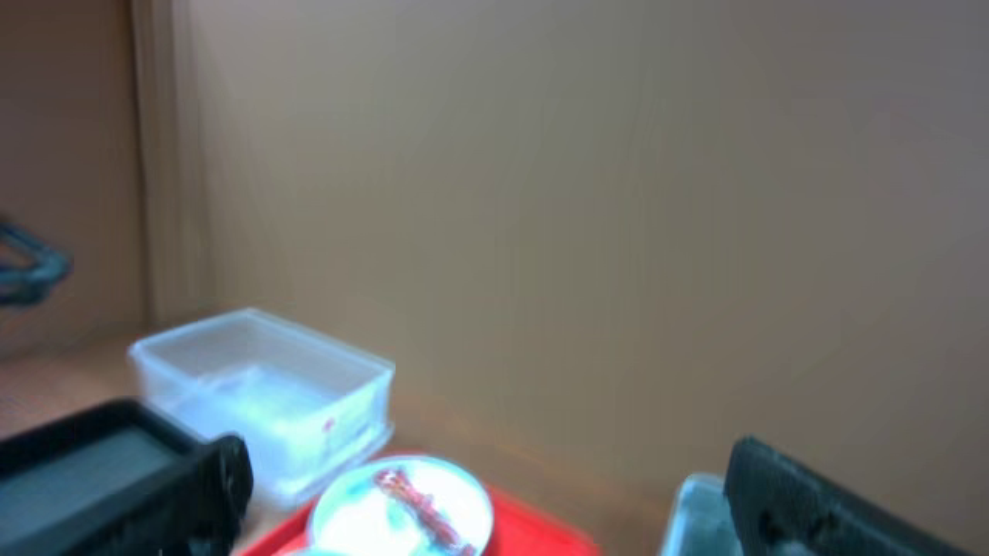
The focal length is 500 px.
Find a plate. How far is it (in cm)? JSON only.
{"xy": [362, 524], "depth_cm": 53.2}
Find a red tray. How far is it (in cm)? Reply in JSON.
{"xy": [530, 533], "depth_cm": 54.4}
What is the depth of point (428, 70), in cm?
66.5
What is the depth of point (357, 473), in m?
0.581
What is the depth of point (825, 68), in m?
0.455
